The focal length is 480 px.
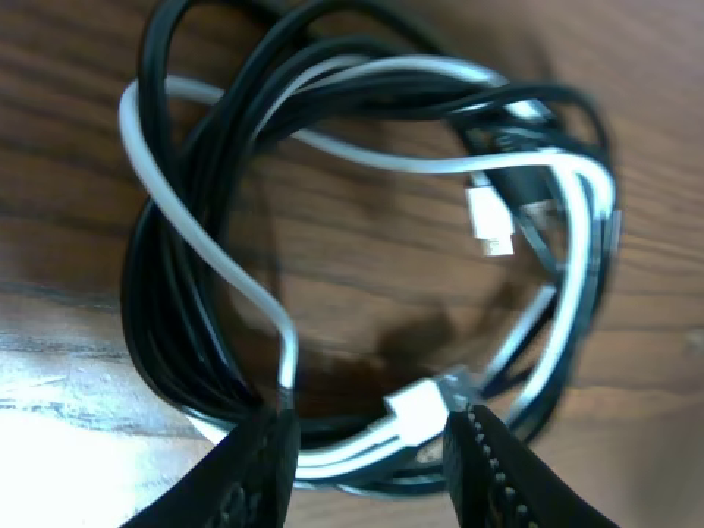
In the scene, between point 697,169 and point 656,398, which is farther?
point 656,398

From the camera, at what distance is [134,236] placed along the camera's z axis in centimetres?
10.1

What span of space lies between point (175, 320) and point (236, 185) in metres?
0.032

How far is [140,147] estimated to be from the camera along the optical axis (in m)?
0.091

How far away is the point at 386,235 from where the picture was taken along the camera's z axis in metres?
0.136

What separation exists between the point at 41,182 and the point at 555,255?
14.5 cm

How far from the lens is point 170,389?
0.107 metres

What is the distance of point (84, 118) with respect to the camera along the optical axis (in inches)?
3.83

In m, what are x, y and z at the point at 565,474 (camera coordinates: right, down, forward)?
(0.097, 0.095, 0.210)

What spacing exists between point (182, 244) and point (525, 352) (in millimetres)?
118

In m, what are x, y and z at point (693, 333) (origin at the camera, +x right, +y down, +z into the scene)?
(0.175, 0.036, 0.235)

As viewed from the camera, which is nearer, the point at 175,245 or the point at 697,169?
the point at 175,245

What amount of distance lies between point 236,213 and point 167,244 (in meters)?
0.020

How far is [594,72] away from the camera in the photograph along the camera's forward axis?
0.159m

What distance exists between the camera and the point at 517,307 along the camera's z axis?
0.554ft

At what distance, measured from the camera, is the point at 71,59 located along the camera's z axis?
0.309 feet

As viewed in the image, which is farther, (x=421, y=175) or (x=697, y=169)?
(x=697, y=169)
